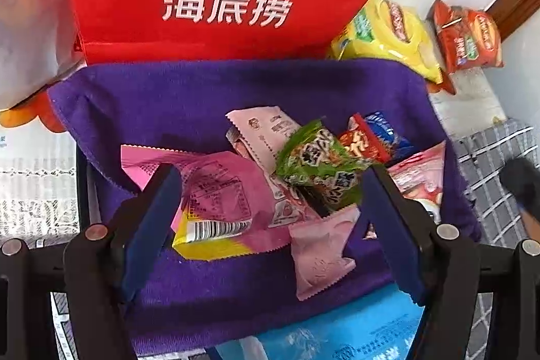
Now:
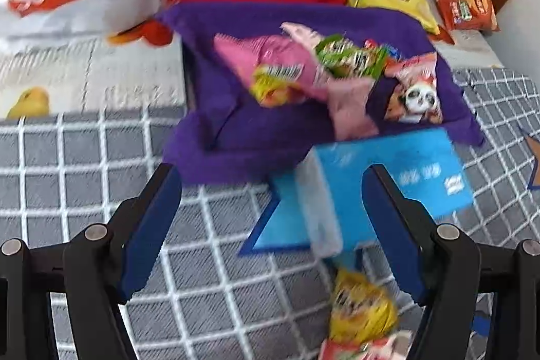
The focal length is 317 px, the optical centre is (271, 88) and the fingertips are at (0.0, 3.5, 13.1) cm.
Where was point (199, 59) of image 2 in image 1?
[100, 175]
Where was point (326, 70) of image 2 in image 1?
[291, 190]
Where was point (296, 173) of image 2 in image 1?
[242, 344]
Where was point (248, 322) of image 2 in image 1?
out of view
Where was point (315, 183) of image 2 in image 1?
out of view
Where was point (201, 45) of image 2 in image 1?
[105, 149]
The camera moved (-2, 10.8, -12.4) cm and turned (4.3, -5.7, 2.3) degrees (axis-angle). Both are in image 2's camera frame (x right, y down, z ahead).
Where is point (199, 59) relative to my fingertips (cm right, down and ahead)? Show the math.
In image 1: (100, 175)
Lens distortion: significant, but it mostly cancels in the depth
With the camera's turn undone = (100, 175) rotated by (-4.3, 5.7, -2.3) degrees = (139, 203)
Disparity in y = 203 - 59 = 144 px
Pixels from centre = 203 - 88 = 115 px
Depth = (focal length * move down - pixels from centre * move ahead) / disparity = (317 * 10.8 - 115 * (-12.4)) / 144 = (3423.6 - (-1426)) / 144 = 4849.6 / 144 = 33.7 cm
Right of the camera = (x - centre x) * depth / focal length = (199 - 271) * 33.7 / 317 = -7.7 cm
Down from the camera = (y - centre y) * depth / focal length = (59 - 88) * 33.7 / 317 = -3.1 cm
From the fingertips = (right, down, depth) - fingertips = (-7.7, -3.1, 33.7) - (0.0, 3.5, 13.1) = (-7.7, -6.6, 20.6) cm
Is that point where the fingertips would close? no
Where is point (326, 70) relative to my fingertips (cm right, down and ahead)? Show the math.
In image 1: (291, 190)
Lens distortion: small
With the camera's turn undone = (291, 190) rotated by (-4.3, 5.7, -2.3) degrees = (329, 217)
Disparity in y = 217 - 70 = 147 px
Pixels from centre = 217 - 88 = 129 px
Depth = (focal length * move down - pixels from centre * move ahead) / disparity = (317 * 10.8 - 129 * (-12.4)) / 147 = (3423.6 - (-1599.6)) / 147 = 5023.2 / 147 = 34.2 cm
Right of the camera = (x - centre x) * depth / focal length = (326 - 271) * 34.2 / 317 = 5.9 cm
Down from the camera = (y - centre y) * depth / focal length = (70 - 88) * 34.2 / 317 = -1.9 cm
From the fingertips = (right, down, depth) - fingertips = (5.9, -1.9, 34.2) - (0.0, 3.5, 13.1) = (5.9, -5.4, 21.1) cm
Is that point where the fingertips would close? no
